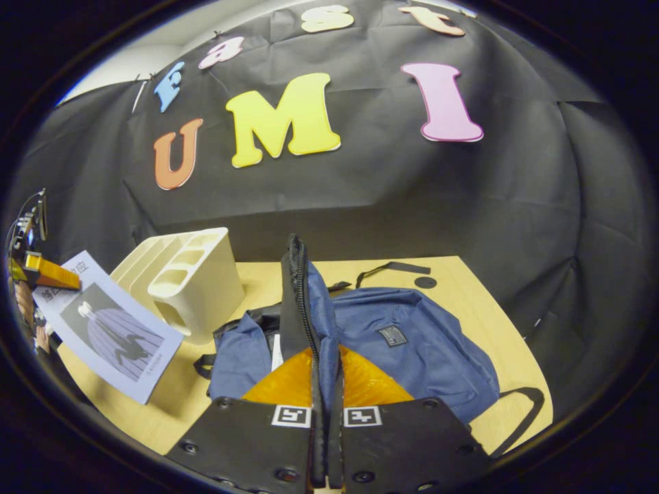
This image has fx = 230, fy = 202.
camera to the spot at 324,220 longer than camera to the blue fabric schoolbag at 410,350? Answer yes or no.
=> Yes.
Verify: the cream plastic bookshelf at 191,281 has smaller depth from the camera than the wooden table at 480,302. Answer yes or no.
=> Yes.
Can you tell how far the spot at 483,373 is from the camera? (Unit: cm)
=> Depth: 19.3 centimeters.
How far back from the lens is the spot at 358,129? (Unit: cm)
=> Roughly 49.7 centimeters.
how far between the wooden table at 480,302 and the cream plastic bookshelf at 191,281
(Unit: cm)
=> About 55.8 centimeters, straight-line.
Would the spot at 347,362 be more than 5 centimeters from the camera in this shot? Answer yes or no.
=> Yes.
